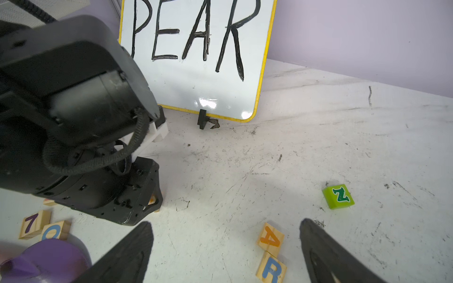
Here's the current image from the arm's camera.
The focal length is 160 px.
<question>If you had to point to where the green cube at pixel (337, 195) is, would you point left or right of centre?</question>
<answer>right</answer>
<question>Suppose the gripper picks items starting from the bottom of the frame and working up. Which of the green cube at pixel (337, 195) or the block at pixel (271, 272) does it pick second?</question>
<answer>the green cube</answer>
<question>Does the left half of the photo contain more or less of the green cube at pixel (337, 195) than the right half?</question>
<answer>less</answer>
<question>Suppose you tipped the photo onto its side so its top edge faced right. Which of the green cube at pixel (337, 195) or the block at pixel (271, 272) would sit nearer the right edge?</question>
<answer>the green cube</answer>
